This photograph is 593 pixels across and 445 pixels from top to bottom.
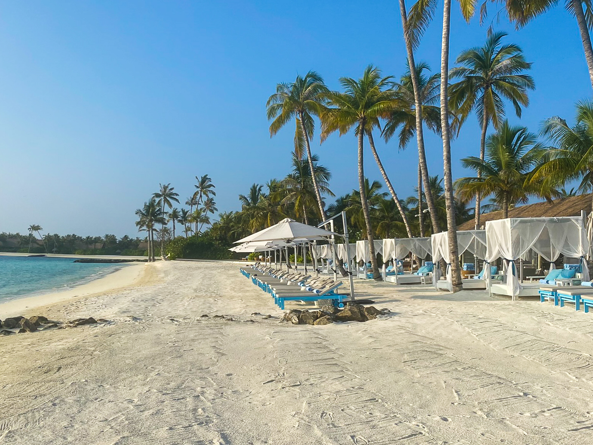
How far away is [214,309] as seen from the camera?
36.5 feet

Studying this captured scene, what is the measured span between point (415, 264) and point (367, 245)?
20.8 ft

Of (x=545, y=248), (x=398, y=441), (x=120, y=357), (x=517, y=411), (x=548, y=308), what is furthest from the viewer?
(x=545, y=248)

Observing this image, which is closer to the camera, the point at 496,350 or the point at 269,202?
the point at 496,350

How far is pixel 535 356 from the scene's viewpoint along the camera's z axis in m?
5.83

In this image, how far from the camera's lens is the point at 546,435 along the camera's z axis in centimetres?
349

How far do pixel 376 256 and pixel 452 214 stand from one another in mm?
8252

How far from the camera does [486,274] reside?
13.5 metres

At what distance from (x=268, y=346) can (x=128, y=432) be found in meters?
3.07

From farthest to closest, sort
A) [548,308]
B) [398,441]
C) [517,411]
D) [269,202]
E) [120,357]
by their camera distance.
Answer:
1. [269,202]
2. [548,308]
3. [120,357]
4. [517,411]
5. [398,441]

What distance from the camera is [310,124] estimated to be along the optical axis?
25.1m

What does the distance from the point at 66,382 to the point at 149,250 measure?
6030cm

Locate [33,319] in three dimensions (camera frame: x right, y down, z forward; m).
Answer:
(-5.21, 1.93, 9.07)

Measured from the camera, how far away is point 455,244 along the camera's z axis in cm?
1380

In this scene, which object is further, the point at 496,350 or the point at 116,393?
the point at 496,350

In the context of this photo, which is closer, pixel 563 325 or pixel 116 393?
pixel 116 393

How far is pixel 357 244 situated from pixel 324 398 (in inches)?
688

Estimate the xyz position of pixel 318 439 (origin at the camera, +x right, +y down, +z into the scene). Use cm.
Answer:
(16, 159, 342)

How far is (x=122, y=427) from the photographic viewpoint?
3593 millimetres

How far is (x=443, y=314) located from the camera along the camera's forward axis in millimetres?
9056

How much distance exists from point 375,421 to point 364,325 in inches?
174

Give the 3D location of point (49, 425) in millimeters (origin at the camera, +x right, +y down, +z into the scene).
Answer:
(-1984, 1630, 3646)

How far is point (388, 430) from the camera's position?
3575 millimetres
